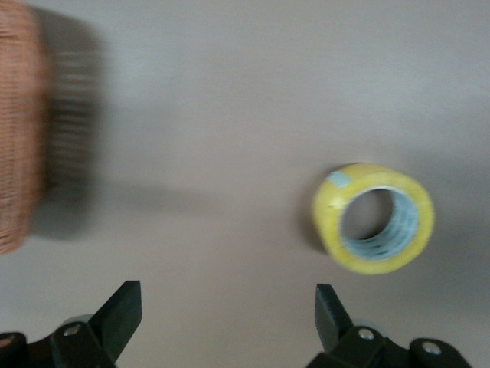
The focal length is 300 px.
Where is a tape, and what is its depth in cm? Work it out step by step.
Location: (381, 253)
Endpoints: (315, 198), (427, 241)
Span in the image = sqrt((427 - 315)**2 + (241 - 198)**2) = 120 px
Real span ~ 11.9 cm
Distance = focal length * real span / span in the image = 300 * 11.9 / 120 = 29.8 cm
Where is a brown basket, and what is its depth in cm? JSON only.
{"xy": [23, 63], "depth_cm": 24.8}
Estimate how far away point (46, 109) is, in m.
0.314
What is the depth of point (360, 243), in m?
0.336
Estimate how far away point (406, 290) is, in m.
0.364
